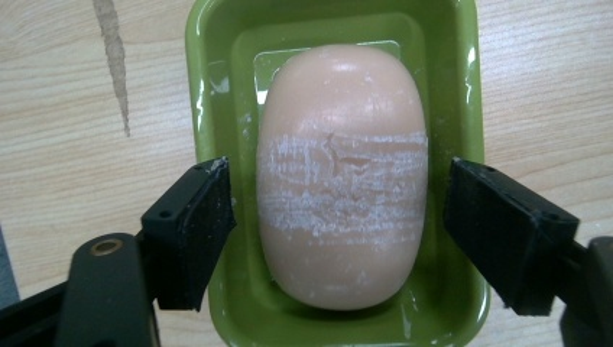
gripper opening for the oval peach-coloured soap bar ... 0.047 m.
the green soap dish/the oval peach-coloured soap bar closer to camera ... The oval peach-coloured soap bar.
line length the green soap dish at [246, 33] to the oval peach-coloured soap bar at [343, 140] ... 0.072 m.
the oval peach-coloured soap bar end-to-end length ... 0.080 m.
